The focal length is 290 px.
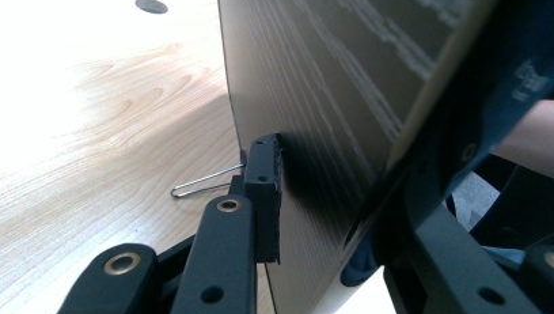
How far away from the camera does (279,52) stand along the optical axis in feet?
0.351

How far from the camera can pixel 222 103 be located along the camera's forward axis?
0.370 metres

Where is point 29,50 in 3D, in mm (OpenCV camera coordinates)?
(-272, -116, 319)

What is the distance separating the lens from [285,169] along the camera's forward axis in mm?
122

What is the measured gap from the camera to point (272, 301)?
9.15 inches

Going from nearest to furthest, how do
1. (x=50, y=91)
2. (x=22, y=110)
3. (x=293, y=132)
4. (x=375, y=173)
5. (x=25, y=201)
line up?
(x=375, y=173) → (x=293, y=132) → (x=25, y=201) → (x=22, y=110) → (x=50, y=91)

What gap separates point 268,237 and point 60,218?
21.0 cm

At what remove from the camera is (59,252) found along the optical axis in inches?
8.16

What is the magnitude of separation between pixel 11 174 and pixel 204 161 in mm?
154

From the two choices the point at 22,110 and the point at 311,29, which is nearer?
the point at 311,29

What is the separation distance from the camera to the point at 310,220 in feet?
0.305

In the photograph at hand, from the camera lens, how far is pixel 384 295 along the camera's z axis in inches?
10.77

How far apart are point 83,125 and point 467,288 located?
1.060ft

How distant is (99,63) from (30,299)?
26.2 centimetres

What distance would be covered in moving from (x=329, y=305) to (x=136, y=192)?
8.41 inches

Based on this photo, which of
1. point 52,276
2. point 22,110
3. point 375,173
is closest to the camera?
point 375,173

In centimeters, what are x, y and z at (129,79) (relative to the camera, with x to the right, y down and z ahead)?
(-17.3, -9.1, 34.3)

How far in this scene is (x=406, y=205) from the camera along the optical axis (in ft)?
0.193

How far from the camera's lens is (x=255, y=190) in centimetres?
8.4

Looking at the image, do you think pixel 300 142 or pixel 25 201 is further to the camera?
pixel 25 201

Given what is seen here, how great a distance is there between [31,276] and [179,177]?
0.417ft

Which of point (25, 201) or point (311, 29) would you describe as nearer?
point (311, 29)

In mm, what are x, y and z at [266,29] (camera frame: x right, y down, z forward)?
(-5, -57, 131)
